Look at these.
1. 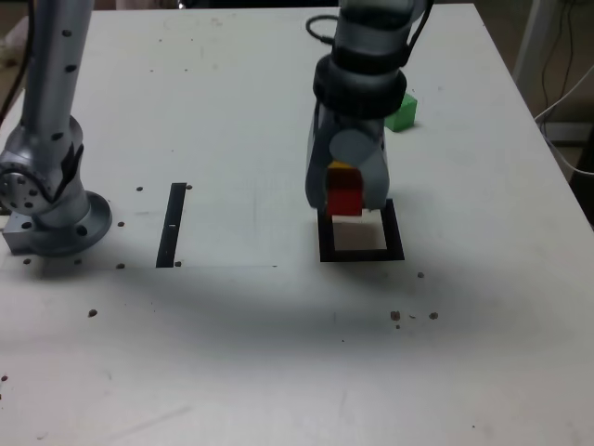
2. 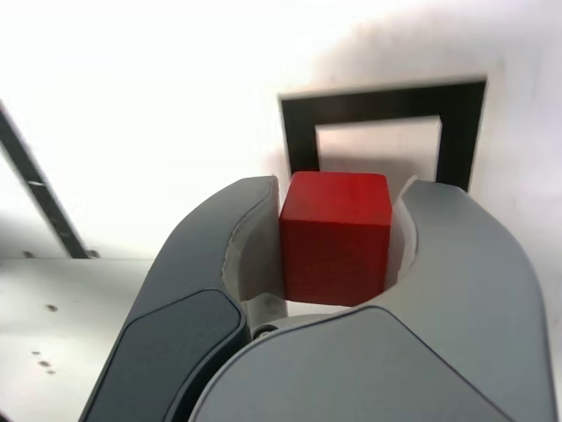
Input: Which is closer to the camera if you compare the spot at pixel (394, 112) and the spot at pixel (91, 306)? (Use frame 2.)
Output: The spot at pixel (394, 112)
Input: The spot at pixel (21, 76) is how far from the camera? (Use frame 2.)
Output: 19.4 centimetres
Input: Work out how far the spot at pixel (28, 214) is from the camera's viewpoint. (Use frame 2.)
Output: 25.5 centimetres
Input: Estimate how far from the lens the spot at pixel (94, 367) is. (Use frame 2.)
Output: 37.0 centimetres
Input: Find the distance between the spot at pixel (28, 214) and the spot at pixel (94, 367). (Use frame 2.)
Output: 20.3 centimetres
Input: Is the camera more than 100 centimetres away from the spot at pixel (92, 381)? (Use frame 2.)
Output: No
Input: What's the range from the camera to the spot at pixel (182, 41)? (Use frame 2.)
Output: 16.9 centimetres
